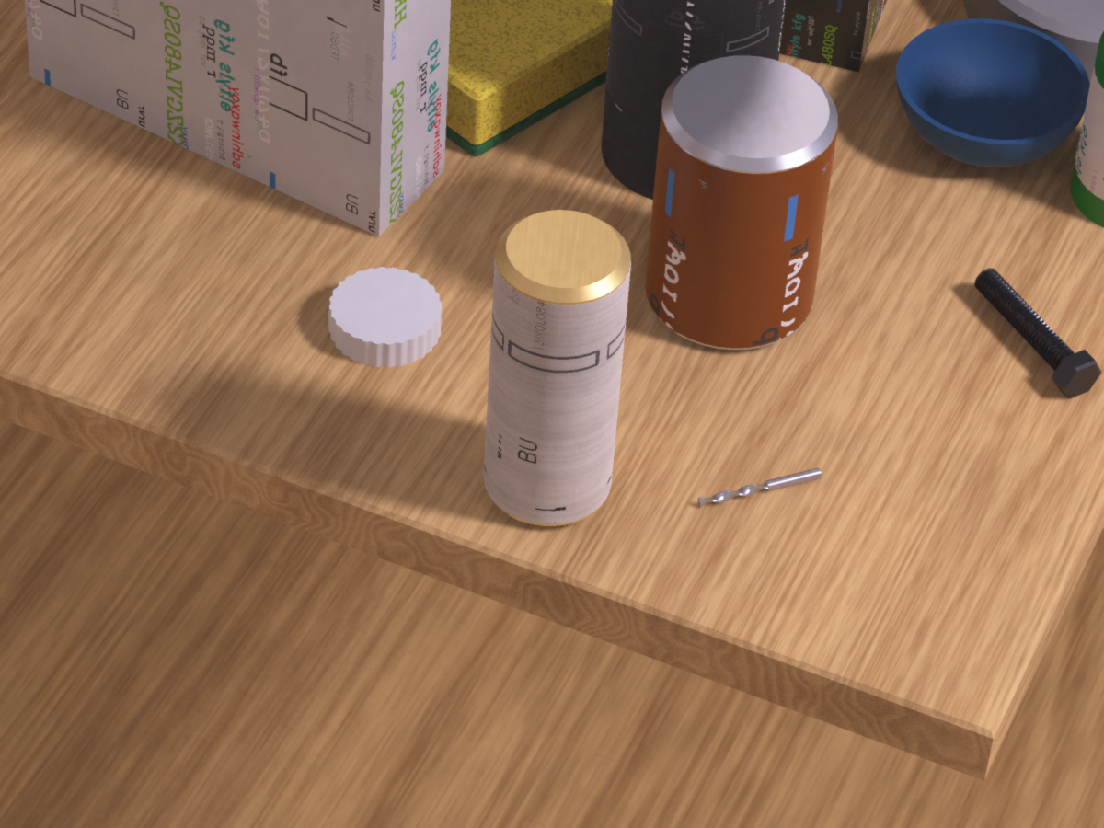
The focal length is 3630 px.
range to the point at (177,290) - 1.58m
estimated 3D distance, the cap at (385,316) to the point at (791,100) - 0.20m
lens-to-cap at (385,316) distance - 1.55m
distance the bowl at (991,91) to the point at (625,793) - 0.84m
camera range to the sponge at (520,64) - 1.64m
